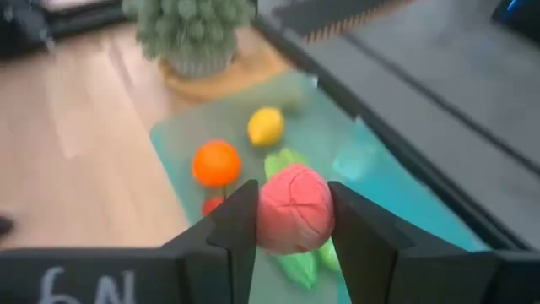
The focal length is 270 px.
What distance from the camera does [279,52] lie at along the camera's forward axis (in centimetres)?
44.2

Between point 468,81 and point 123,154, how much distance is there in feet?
7.317

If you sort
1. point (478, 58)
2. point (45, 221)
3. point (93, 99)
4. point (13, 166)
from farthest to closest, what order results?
point (478, 58) → point (93, 99) → point (13, 166) → point (45, 221)

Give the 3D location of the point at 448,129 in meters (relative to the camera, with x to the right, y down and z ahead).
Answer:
(1.054, -0.116, 1.590)

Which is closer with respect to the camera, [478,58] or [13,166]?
[13,166]

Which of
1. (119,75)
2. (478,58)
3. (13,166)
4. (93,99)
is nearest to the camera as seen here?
(13,166)

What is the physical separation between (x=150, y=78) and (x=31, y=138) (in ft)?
0.547

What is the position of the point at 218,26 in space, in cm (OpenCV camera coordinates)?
(-5.9, -14.2, 31.4)

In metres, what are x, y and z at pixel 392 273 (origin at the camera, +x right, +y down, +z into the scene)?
(0.028, 0.028, 0.060)

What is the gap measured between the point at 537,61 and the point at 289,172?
2.857 metres

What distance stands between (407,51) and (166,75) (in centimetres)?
211.3

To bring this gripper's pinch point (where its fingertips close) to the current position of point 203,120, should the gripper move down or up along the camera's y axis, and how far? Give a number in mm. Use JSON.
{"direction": "up", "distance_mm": 54}

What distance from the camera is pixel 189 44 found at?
32.1cm

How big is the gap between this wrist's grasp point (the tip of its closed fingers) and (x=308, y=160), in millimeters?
230

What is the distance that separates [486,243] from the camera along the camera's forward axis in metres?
0.277

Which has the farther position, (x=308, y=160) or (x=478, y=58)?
(x=478, y=58)

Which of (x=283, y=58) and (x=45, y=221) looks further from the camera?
(x=283, y=58)

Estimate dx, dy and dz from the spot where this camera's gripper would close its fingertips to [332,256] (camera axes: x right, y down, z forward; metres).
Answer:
(0.045, 0.075, 0.128)

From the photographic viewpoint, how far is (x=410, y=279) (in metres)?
0.055

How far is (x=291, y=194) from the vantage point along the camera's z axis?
0.093 metres

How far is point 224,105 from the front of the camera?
1.092 feet

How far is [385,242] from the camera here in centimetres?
6.3

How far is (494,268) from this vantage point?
0.037 metres

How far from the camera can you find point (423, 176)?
31.3cm

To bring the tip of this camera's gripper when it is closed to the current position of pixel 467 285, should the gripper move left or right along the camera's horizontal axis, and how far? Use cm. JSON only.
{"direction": "right", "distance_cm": 2.0}

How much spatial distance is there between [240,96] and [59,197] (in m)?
0.230

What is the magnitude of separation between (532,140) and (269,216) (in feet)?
7.021
